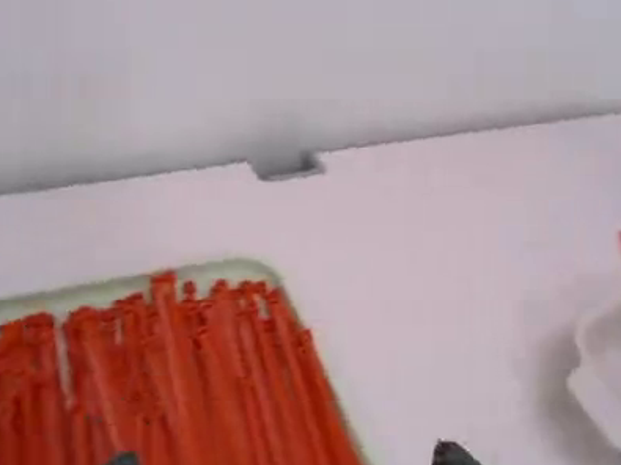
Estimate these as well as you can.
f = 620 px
- point (129, 107) or point (2, 18) in front: point (2, 18)
- point (153, 115)/point (271, 332) farther from lens: point (153, 115)
- point (341, 151) distance to camera: 605 millimeters
- camera depth of point (18, 291): 420 millimeters
- point (277, 134) depth value: 587 millimeters
- direct distance point (129, 107)–point (277, 134): 143 millimeters
- point-to-point distance point (341, 151)–point (271, 332): 244 millimeters
